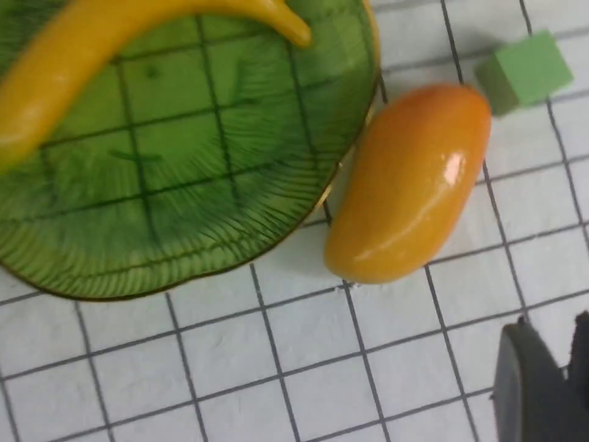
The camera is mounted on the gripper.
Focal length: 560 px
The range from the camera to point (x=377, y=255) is 25.4cm.
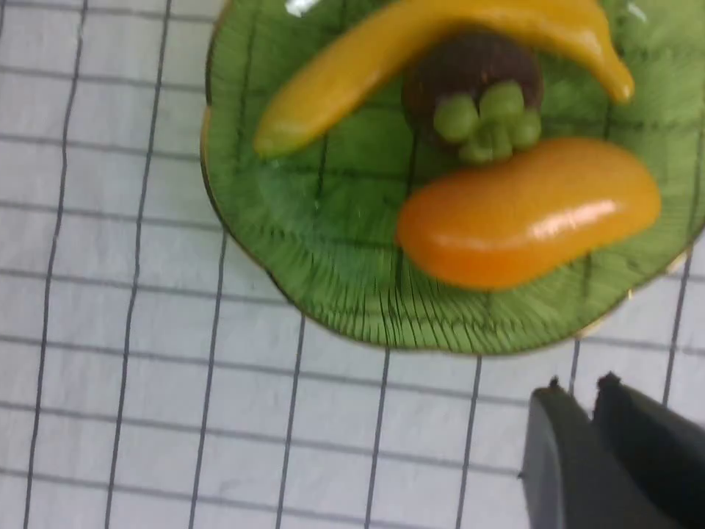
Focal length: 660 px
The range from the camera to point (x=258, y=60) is 33.8cm.
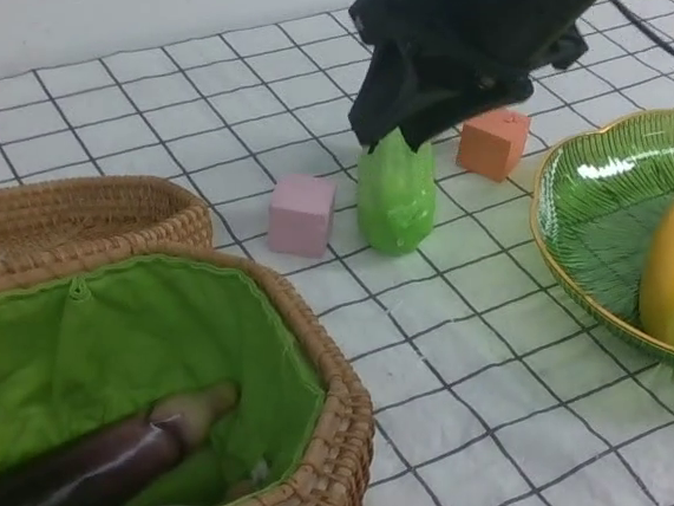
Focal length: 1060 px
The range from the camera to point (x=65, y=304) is 44.6cm.
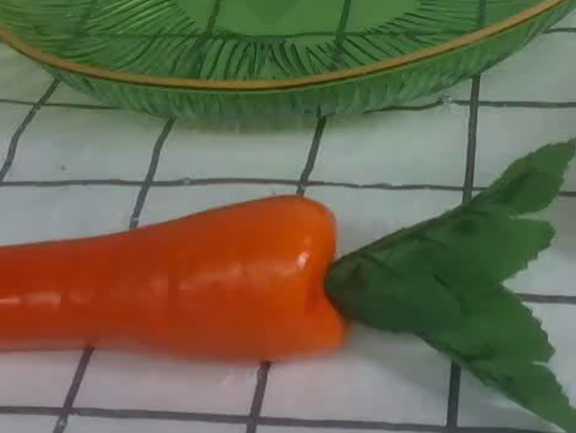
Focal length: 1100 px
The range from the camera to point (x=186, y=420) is 26.9cm.
